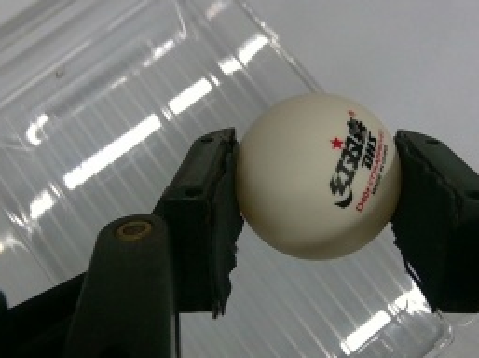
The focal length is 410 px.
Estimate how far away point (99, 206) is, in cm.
22.2
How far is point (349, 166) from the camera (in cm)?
8.6
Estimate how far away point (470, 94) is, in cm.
23.1
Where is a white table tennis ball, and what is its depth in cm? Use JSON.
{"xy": [317, 161], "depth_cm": 8.5}
